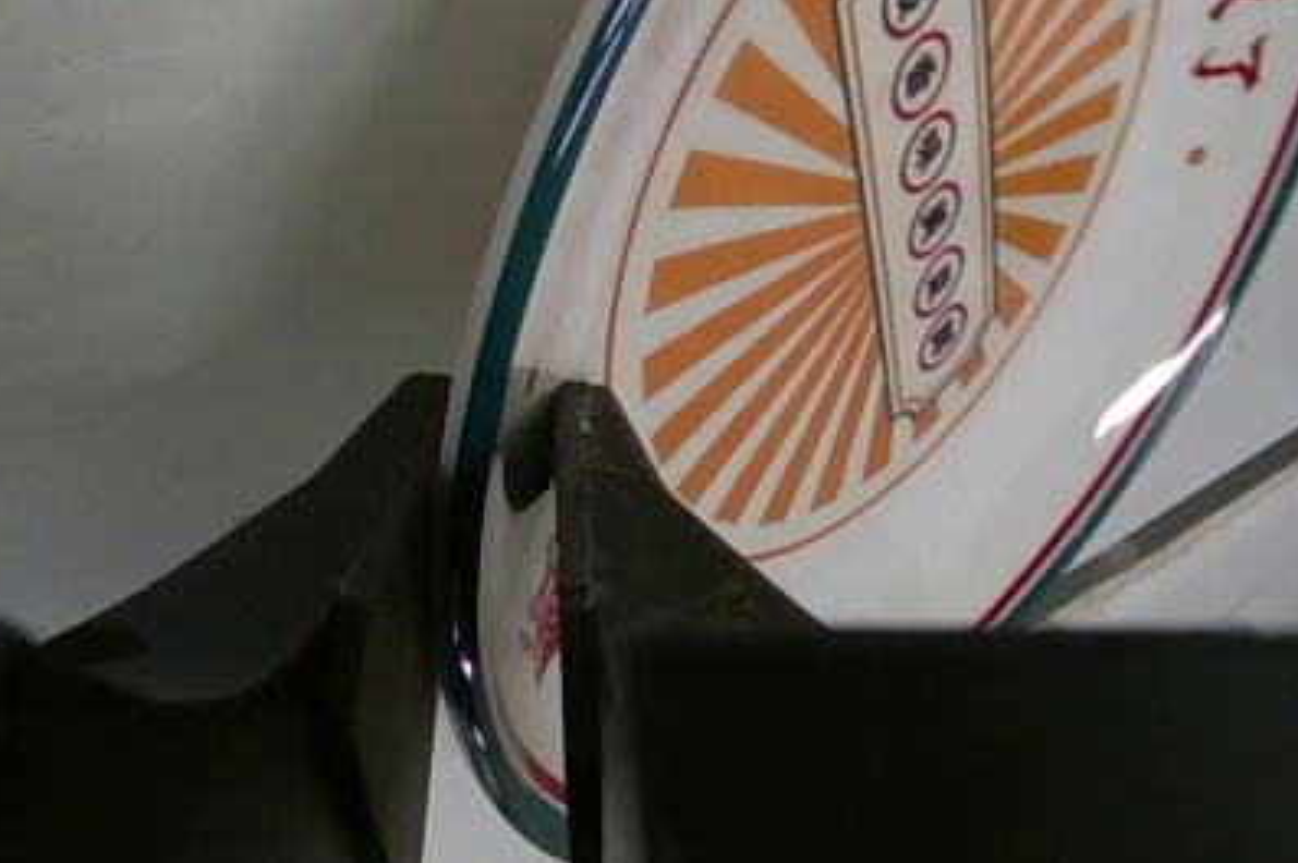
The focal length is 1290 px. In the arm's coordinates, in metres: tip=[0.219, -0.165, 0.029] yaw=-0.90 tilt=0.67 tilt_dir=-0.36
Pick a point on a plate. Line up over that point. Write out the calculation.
Plate: pixel (936, 106)
Going straight down, the gripper lands at: (429, 338)
Offset right in the picture ~ 0.083 m
Offset up in the picture ~ 0.013 m
Picture right, in the arm's axes = (cos(yaw), sin(yaw)) = (cos(-0.90), sin(-0.90)) = (0.622, -0.783)
Picture up, in the arm's axes = (-sin(yaw), cos(yaw)) = (0.783, 0.622)
Move = offset right * picture right + offset up * picture up = 0.083 * (0.622, -0.783) + 0.013 * (0.783, 0.622) = (0.062, -0.057) m
Goal = tip + move = (0.219, -0.165) + (0.062, -0.057) = (0.281, -0.222) m
Distance to move = sqrt(0.062**2 + (-0.057)**2) = 0.084 m
Lined up already (within 0.02 m)? 0.084 >= 0.02, so no
